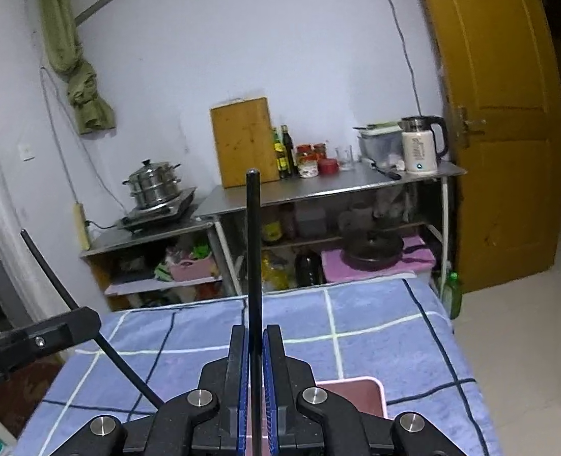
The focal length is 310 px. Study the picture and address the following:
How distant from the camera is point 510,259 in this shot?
142.0cm

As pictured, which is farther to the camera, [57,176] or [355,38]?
[355,38]

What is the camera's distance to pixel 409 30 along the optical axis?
1.355 meters

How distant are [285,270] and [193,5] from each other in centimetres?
159.2

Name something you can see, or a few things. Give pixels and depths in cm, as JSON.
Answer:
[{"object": "pink holder", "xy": [361, 389], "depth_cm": 25.4}]

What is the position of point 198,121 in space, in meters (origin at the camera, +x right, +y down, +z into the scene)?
(-0.430, -0.585, 1.597)

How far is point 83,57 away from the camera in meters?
1.419

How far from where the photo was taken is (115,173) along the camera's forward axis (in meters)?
1.699

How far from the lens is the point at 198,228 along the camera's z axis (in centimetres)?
127.9

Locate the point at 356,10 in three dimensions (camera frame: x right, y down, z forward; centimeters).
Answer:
(42.6, -115.5, 133.5)

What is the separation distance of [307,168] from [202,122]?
622 millimetres

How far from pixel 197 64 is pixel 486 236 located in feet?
5.737

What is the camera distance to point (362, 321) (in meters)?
0.522

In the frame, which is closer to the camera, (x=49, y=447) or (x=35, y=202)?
(x=49, y=447)

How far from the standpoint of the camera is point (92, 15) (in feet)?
4.337

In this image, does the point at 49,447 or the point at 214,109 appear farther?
the point at 214,109

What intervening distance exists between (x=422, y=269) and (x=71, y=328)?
1.418 meters

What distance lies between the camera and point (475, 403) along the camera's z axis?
0.989 ft
